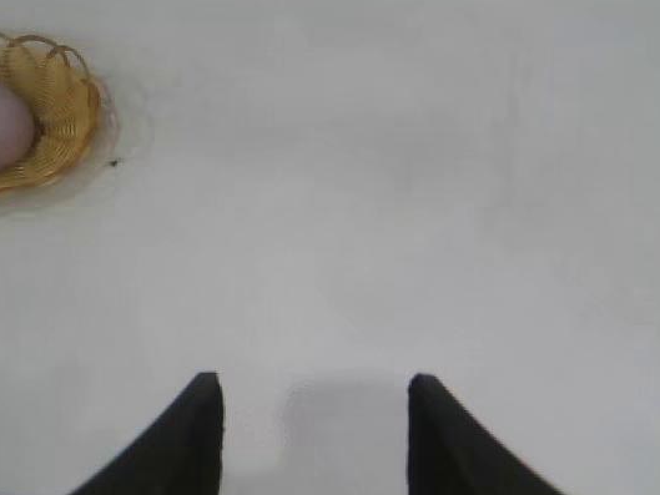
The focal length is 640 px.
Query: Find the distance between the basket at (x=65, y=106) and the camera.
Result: 452 mm
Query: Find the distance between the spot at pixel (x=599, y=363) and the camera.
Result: 418 mm
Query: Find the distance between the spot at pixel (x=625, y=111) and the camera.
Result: 462 mm
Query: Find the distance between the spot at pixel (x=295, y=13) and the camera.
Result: 482 mm
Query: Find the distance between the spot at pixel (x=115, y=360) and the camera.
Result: 422 mm
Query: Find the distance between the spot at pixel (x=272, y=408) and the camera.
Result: 413 mm
